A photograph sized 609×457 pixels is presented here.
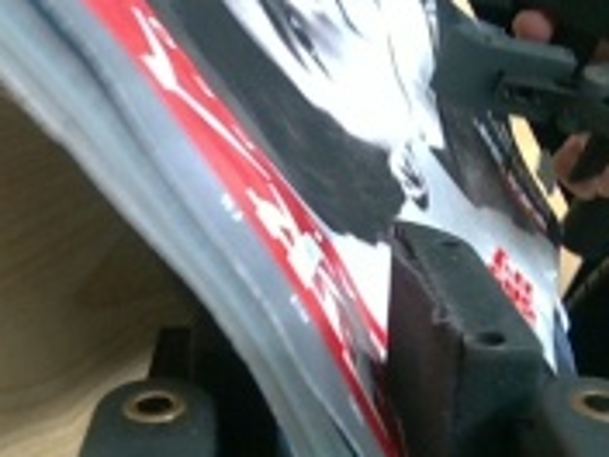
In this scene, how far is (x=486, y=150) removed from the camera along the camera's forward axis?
265 millimetres

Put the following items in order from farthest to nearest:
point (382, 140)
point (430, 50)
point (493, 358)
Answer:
1. point (430, 50)
2. point (382, 140)
3. point (493, 358)

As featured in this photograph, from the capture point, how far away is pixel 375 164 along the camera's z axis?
18.9cm

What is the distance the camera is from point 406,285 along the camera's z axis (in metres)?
0.093

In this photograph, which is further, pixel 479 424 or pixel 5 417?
pixel 5 417

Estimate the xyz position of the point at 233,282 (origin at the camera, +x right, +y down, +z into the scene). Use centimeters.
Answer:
(-0.7, 0.6, 7.8)

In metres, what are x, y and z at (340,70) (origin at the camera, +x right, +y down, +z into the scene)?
(0.009, -0.040, 0.194)

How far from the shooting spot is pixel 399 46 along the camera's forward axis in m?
0.232

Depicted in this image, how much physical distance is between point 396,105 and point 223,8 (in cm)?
7.1

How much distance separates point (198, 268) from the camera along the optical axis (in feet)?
0.249

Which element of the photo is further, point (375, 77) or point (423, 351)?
point (375, 77)

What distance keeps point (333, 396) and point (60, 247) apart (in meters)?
0.116

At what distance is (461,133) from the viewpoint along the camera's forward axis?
0.823ft

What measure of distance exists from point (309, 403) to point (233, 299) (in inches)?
0.52

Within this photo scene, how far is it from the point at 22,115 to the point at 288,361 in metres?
0.133

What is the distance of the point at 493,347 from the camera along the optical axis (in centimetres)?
7.5

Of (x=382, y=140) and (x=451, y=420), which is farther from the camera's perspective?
(x=382, y=140)

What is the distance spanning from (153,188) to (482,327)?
0.120 ft

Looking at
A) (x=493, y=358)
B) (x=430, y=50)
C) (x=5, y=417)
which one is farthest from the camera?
(x=430, y=50)

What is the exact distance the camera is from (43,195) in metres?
0.179

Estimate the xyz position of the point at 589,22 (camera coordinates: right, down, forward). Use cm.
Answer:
(10.8, -7.8, 29.4)

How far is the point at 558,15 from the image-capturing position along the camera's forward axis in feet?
0.986

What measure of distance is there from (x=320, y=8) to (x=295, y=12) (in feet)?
0.043
